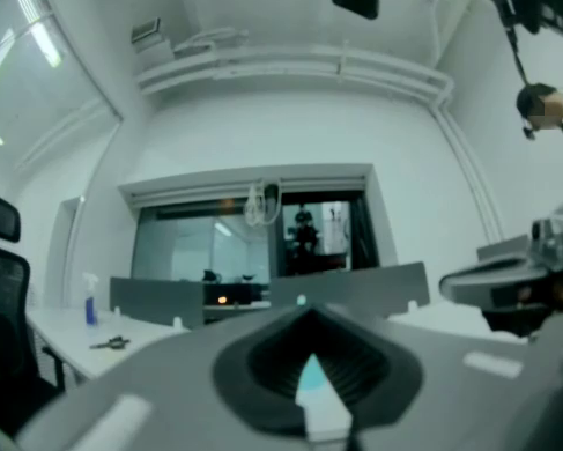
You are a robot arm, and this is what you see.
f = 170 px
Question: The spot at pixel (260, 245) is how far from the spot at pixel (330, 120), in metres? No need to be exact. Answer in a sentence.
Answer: In the real scene, the spot at pixel (330, 120) and the spot at pixel (260, 245) are separated by 1.3 m, point to point.

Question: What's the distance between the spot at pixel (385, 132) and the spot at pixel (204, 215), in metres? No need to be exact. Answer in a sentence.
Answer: distance from the spot at pixel (385, 132) to the spot at pixel (204, 215) is roughly 1.9 m

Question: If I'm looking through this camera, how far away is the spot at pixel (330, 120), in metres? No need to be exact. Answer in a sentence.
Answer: Judging by eye, the spot at pixel (330, 120) is 1.3 m from the camera.

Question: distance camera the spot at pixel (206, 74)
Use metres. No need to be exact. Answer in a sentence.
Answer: The camera's distance to the spot at pixel (206, 74) comes out to 1.3 m.

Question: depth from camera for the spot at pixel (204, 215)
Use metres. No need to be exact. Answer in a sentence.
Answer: The spot at pixel (204, 215) lies at roughly 1.7 m from the camera.

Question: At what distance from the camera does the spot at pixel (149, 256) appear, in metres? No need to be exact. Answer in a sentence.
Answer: In this image, the depth of the spot at pixel (149, 256) is roughly 1.6 m.

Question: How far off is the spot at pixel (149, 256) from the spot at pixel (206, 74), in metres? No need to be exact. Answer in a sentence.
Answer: The real-world distance between the spot at pixel (206, 74) and the spot at pixel (149, 256) is approximately 1.8 m.

